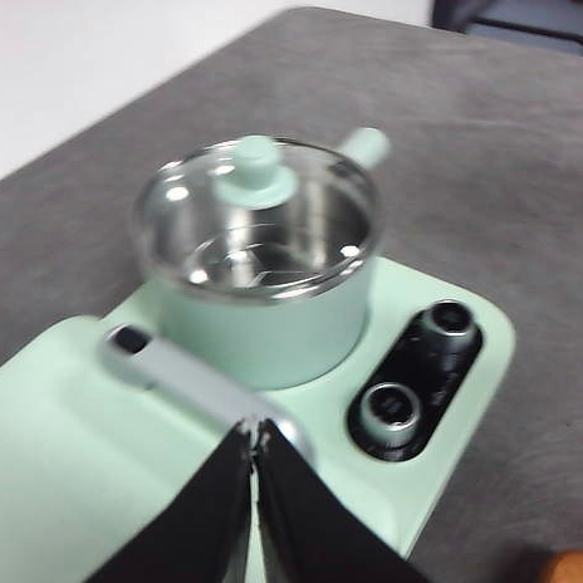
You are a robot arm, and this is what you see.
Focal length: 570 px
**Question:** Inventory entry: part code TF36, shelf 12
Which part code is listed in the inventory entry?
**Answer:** The part code listed is TF36.

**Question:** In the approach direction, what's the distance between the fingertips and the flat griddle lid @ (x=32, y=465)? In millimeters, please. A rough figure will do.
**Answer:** 145

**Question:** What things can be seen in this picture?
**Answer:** Green cooker, pot, glass lid, two knobs, grey handle, gripper fingers, dark grey surface

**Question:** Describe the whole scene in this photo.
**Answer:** A mint green cooking appliance with a small lidded pot and two control knobs sits on a dark grey surface. A pale green flat section with a grey handle is beside the pot, and black gripper fingers reach in from the bottom edge.

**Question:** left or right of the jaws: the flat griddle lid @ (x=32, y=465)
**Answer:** left

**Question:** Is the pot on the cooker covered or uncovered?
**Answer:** Covered with a lid

